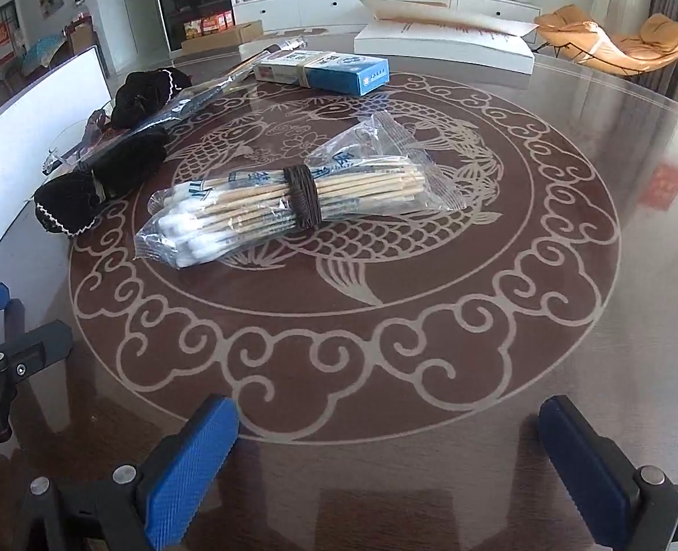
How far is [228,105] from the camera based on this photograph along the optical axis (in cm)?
29.4

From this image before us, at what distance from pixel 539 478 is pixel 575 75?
46.6 centimetres

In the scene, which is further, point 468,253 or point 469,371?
point 468,253

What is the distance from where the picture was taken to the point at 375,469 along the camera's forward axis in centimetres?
10.0

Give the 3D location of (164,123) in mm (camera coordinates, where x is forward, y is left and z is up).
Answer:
(233, 137, 116)

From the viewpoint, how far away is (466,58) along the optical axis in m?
0.327

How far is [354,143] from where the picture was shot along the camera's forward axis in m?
0.159

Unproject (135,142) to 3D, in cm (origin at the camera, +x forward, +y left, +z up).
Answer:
(20.6, 14.4, 9.2)

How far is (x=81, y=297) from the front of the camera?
6.44 inches

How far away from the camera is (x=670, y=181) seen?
183 mm

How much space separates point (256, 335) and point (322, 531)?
77 mm

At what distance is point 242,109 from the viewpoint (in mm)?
281

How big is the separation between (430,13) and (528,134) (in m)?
0.271

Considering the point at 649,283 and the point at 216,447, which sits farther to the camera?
the point at 649,283

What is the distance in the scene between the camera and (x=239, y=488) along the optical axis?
3.92 inches

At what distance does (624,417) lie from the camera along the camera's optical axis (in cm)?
9.3

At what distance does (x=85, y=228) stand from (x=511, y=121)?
319 millimetres

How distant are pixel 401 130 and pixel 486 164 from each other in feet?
0.212

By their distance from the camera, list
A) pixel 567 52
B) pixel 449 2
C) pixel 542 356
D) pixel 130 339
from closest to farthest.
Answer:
1. pixel 542 356
2. pixel 130 339
3. pixel 567 52
4. pixel 449 2

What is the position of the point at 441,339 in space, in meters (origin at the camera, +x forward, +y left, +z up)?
(0.126, -0.038, -0.024)

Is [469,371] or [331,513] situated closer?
[331,513]

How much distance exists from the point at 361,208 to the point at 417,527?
0.130 meters

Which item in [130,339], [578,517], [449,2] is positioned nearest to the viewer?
[578,517]
